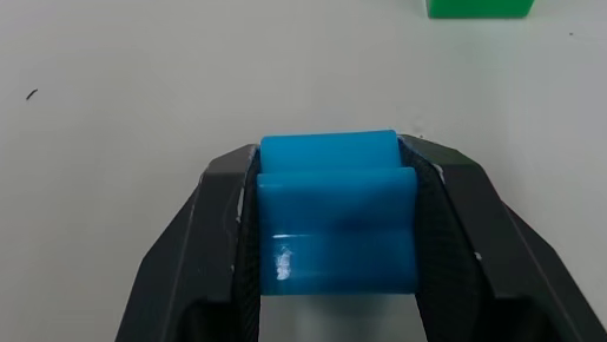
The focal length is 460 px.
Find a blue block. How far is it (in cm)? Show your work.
Pixel: (338, 214)
Edge pixels: (338, 135), (338, 293)
Span in the image = 293 − 135 = 158 px
Real span ≈ 2.8 cm
Distance = focal length × real span / span in the image = 460 × 2.8 / 158 = 8.2 cm
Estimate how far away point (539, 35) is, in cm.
13.1
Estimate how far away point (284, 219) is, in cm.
8.1
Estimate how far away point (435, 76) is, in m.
0.128
